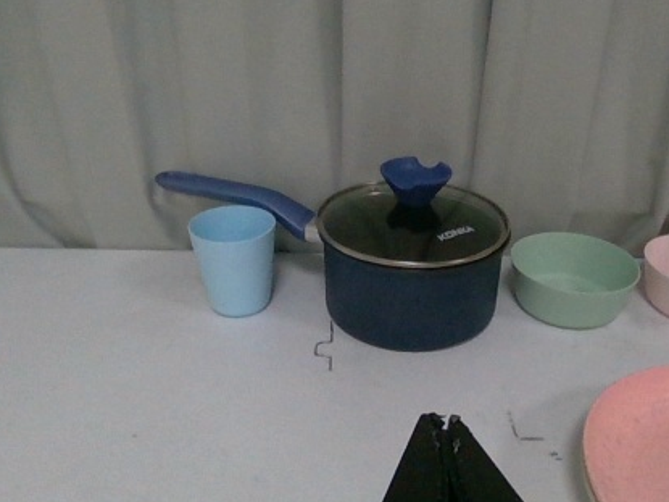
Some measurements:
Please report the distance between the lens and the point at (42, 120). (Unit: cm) ~61.7 cm
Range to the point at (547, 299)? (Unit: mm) ~568 mm
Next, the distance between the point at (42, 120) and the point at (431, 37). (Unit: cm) ~36.4 cm
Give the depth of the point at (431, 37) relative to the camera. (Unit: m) ~0.552 m
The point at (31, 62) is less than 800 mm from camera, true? yes
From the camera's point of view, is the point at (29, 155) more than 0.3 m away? yes
